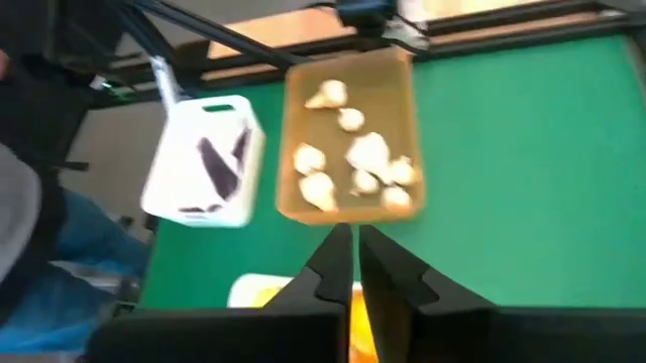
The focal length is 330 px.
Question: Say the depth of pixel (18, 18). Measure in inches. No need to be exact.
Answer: 25

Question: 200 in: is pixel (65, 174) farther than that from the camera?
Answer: No.

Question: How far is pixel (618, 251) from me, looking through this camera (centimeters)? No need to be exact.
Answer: 37

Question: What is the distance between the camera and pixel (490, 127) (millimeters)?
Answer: 472

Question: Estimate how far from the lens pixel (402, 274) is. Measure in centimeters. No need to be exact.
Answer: 7

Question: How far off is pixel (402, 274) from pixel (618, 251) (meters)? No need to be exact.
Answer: 0.44

